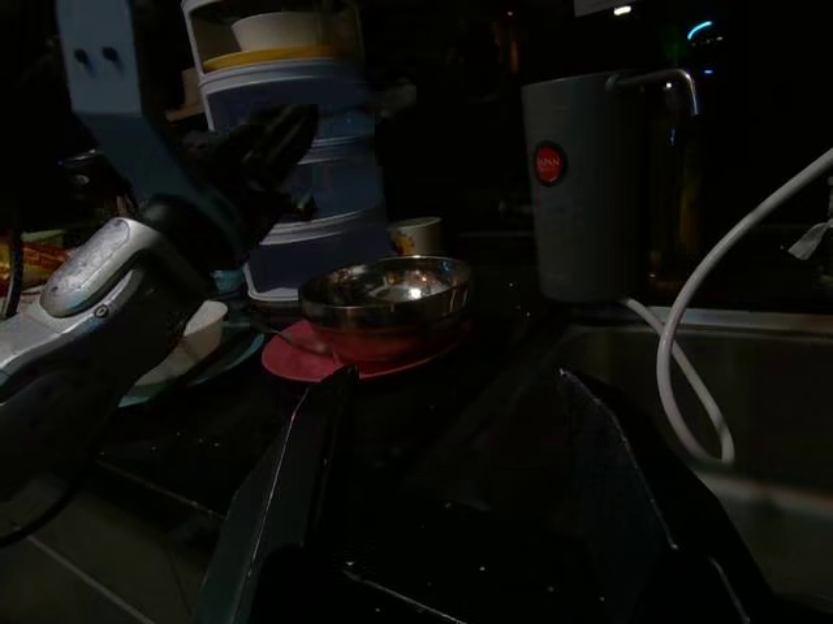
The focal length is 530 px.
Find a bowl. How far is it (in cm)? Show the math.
Pixel: (392, 308)
Edge pixels: (305, 317), (469, 301)
Apparent span = √((469 - 305)² + (317 - 301)²) = 165 px
Physical span ≈ 14.7 cm
Distance from the camera = focal length · physical span / apparent span = 530 · 14.7 / 165 = 47.2 cm
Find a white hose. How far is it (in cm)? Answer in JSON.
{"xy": [695, 278], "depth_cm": 47.1}
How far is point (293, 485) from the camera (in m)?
0.073
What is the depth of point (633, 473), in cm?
7.8
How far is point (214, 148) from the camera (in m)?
0.281
